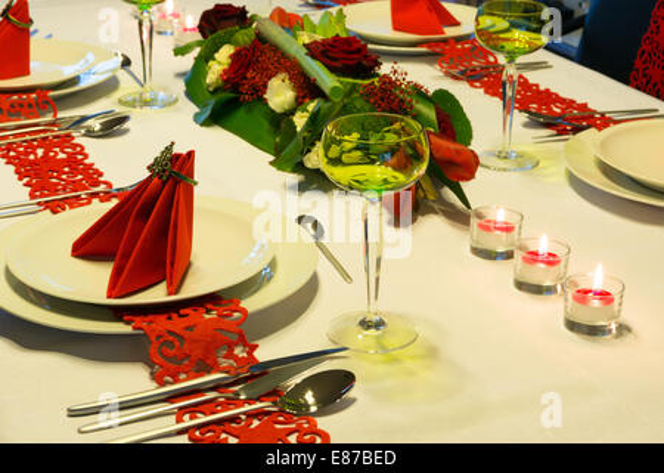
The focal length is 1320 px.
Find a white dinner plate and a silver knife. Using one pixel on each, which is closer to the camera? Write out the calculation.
White dinner plate: pixel (90, 278), depth ~ 103.6 cm
Silver knife: pixel (194, 383), depth ~ 93.2 cm
Depths: 93.2 < 103.6
Closer to the camera: silver knife
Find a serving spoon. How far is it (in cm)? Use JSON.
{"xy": [286, 402], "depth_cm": 91.7}
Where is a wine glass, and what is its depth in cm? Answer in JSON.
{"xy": [374, 175], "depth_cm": 94.6}
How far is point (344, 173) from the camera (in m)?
0.958
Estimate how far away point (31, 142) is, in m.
1.444
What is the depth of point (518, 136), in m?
1.480
